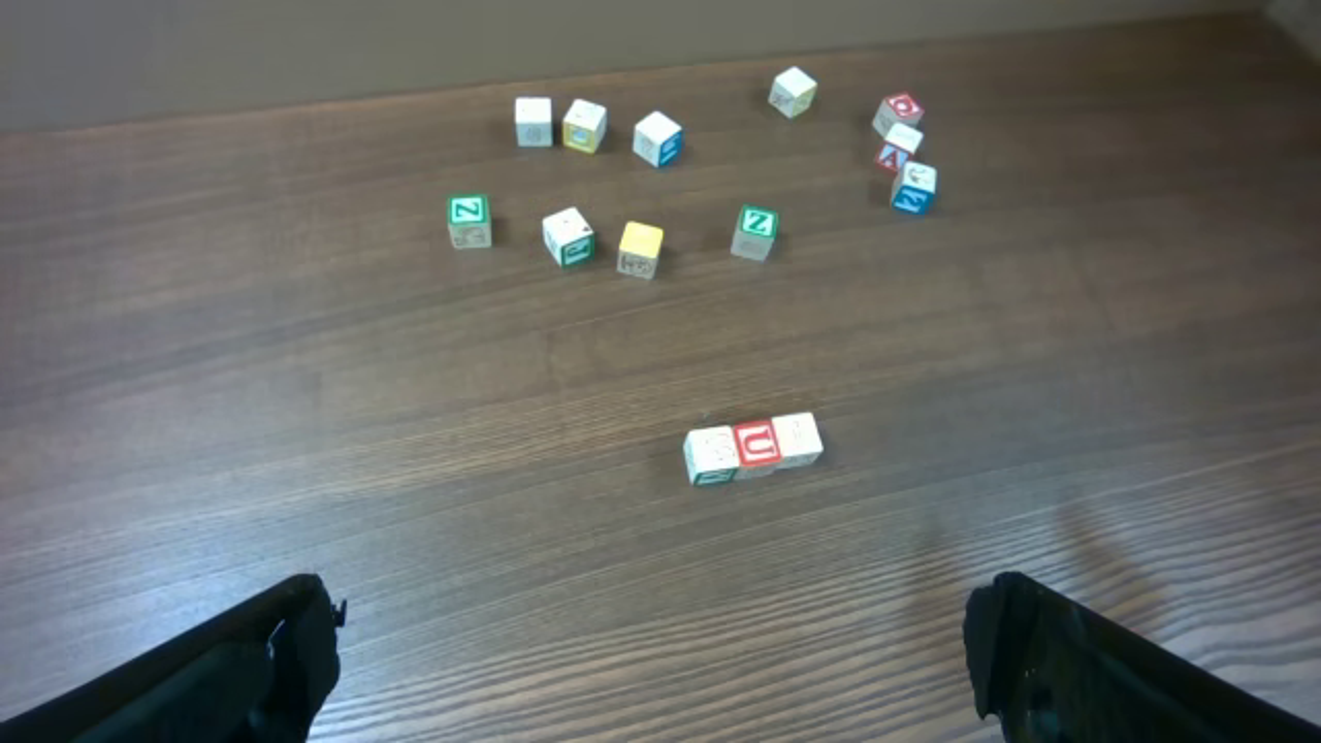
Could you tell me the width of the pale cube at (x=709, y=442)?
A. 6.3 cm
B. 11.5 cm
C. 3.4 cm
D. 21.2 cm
C. 3.4 cm
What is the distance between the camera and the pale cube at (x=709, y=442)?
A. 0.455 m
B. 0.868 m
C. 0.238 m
A. 0.455 m
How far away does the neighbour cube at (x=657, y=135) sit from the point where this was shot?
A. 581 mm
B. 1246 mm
A. 581 mm
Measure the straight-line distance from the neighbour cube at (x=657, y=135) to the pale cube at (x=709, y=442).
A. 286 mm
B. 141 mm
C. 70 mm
A. 286 mm
